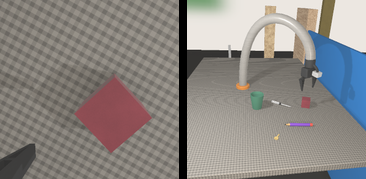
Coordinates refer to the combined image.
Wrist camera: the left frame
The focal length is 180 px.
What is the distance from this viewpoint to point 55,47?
20.0cm

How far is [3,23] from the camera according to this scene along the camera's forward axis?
0.668 ft

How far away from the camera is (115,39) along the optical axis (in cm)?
19.0

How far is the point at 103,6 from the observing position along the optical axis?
7.34 inches

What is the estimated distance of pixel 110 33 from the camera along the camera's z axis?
0.190 meters

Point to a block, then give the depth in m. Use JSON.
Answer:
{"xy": [112, 113], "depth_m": 0.155}

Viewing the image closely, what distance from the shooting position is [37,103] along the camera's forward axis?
21.3 centimetres

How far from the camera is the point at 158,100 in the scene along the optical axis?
194 mm

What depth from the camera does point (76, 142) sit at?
0.704 ft

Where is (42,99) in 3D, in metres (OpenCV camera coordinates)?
(-0.052, 0.011, 0.212)

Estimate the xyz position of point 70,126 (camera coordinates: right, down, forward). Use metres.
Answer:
(-0.020, 0.041, 0.212)
